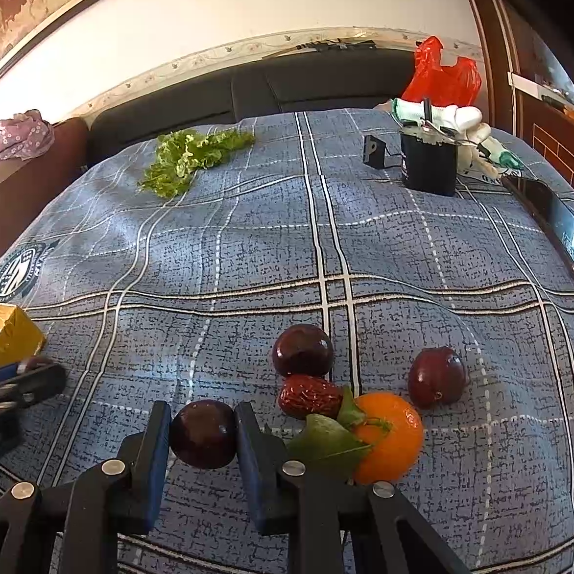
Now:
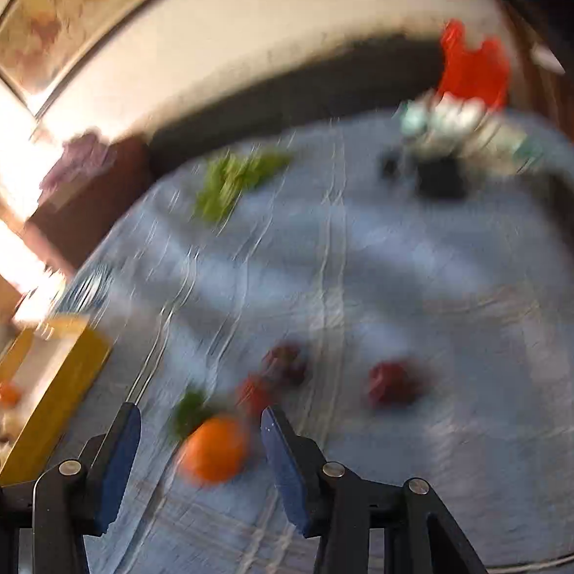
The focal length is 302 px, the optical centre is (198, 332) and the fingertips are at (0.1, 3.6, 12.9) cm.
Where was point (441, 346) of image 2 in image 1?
[474, 333]
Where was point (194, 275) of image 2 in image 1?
[148, 251]
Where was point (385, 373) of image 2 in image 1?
[433, 360]
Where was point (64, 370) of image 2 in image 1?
out of view
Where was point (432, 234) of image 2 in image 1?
[431, 221]
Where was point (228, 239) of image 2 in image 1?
[190, 214]
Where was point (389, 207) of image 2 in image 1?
[380, 191]
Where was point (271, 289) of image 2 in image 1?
[253, 267]
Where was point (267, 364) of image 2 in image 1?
[286, 347]
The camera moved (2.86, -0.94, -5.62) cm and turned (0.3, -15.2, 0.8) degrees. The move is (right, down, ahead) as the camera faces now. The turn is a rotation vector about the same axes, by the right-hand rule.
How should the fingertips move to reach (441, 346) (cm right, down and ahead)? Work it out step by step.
In image 1: (474, 333)
Lens distortion: too large to triangulate
Estimated depth ≈ 12.4 cm
Right of the camera ≈ 13.2 cm
Down from the camera ≈ 0.8 cm
Offset = (right, down, depth) - fingertips = (13.2, 0.8, 12.4) - (0.1, 3.6, 12.9) = (13.1, -2.8, -0.5) cm
Between the fingers? no
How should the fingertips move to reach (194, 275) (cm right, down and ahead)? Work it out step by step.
In image 1: (148, 251)
Lens distortion: small
With the camera's turn undone = (148, 251) rotated by (-0.3, 15.2, -0.8) degrees = (228, 254)
Disparity in x = 228 - 194 = 34 px
Pixels from centre = 228 - 198 = 30 px
Depth = (focal length · move right - pixels from centre · move ahead) / disparity = (302 · 2.86 - 30 · (-5.62)) / 34 = (863.72 - (-168.6)) / 34 = 1032.32 / 34 = 30.4 cm
Right of the camera = (x - centre x) · depth / focal length = (194 - 198) · 30.4 / 302 = -0.4 cm
Down from the camera = (y - centre y) · depth / focal length = (275 - 332) · 30.4 / 302 = -5.7 cm
Offset = (right, down, depth) - fingertips = (-0.4, -5.7, 30.4) - (0.1, 3.6, 12.9) = (-0.5, -9.3, 17.5) cm
Between the fingers? no
